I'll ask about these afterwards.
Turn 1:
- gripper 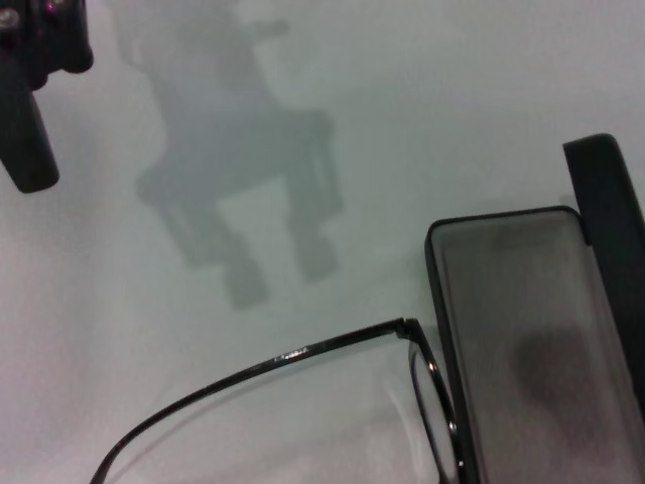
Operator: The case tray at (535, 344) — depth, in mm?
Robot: 254
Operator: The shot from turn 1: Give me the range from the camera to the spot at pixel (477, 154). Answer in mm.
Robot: 287
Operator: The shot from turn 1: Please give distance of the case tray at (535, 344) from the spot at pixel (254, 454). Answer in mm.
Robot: 122
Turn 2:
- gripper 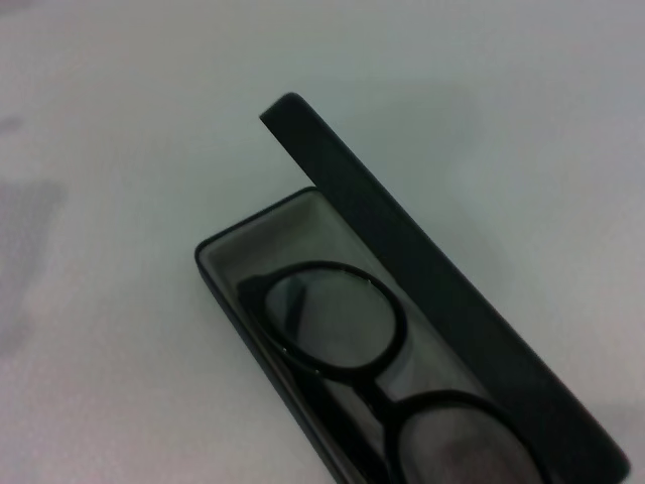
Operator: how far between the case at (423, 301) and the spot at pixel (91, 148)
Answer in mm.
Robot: 192
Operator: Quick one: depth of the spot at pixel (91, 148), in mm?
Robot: 298
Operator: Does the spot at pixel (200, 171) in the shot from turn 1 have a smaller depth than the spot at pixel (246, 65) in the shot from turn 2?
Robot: Yes
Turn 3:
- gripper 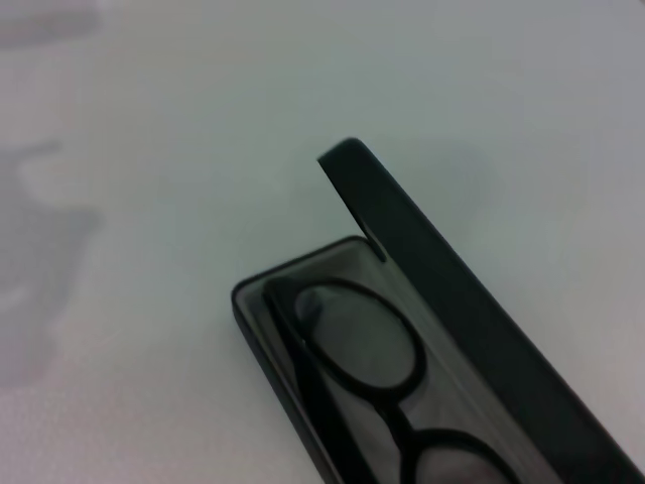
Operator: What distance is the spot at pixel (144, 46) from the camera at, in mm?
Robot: 344
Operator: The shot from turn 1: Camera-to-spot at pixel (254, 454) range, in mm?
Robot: 241
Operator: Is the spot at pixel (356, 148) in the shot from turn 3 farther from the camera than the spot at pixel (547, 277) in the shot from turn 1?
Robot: No
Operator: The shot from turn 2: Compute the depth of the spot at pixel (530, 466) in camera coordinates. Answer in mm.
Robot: 229
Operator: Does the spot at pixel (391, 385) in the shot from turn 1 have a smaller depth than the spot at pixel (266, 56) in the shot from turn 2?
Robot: Yes
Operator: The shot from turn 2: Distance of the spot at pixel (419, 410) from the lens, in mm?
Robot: 237
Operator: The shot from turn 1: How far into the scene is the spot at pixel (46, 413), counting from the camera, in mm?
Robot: 245
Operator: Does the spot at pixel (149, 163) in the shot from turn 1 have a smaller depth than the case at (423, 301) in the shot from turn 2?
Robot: No
